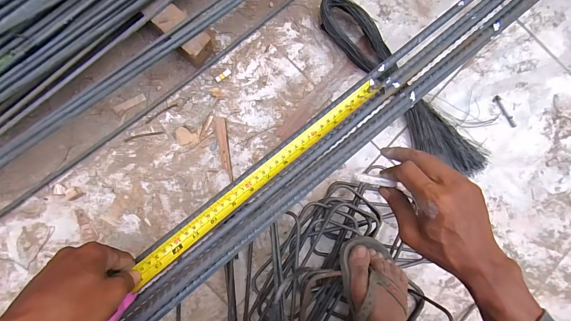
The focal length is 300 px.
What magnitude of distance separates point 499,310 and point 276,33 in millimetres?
530

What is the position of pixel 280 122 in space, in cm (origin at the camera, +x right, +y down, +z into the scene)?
(-0.9, -7.2, 57.3)

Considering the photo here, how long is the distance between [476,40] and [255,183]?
1.089 feet

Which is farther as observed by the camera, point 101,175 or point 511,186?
point 511,186

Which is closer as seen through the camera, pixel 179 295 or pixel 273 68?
pixel 179 295

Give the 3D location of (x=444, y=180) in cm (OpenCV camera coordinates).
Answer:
(14.9, 1.8, 28.6)

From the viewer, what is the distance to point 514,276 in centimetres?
27.9

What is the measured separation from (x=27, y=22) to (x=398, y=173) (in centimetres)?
58.0

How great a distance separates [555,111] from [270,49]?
1.939 ft

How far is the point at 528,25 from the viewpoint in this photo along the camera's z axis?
0.629 metres

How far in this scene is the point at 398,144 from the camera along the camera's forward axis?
58.7 centimetres

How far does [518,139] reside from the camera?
0.609 m

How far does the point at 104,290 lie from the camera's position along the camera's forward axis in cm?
25.1

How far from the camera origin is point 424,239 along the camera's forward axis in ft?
0.949

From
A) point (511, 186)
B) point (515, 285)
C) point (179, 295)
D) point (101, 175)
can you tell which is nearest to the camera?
point (515, 285)

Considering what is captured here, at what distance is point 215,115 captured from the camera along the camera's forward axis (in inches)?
21.95

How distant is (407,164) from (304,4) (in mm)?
429

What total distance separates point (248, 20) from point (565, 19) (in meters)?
0.661

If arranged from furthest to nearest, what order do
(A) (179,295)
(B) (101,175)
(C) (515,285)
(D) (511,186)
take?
(D) (511,186), (B) (101,175), (A) (179,295), (C) (515,285)

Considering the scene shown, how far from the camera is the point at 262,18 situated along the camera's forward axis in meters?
0.580

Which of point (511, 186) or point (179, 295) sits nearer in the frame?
point (179, 295)

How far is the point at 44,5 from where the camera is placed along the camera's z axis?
18.10 inches

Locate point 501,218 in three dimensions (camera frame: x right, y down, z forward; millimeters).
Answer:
(418, 113, 595)
